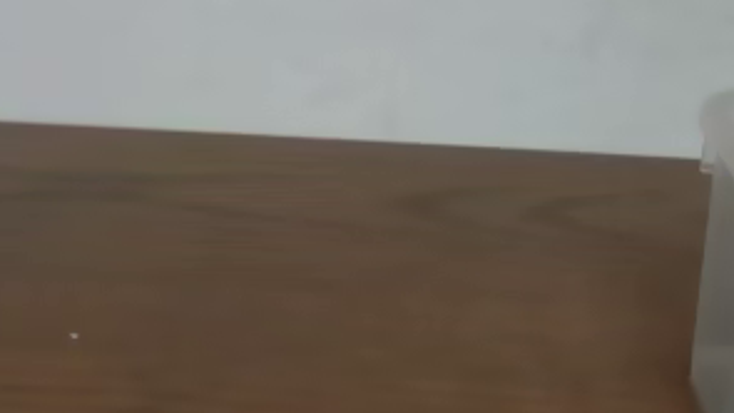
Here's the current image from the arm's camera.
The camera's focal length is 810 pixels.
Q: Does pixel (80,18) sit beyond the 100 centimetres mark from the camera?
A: no
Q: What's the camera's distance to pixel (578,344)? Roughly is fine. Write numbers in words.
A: forty centimetres
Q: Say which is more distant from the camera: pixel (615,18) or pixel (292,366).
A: pixel (615,18)
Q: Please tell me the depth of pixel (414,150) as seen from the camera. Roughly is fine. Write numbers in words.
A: sixty-two centimetres
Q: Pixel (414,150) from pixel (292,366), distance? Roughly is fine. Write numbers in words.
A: twenty-six centimetres
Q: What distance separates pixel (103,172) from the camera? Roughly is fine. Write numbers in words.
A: fifty-nine centimetres
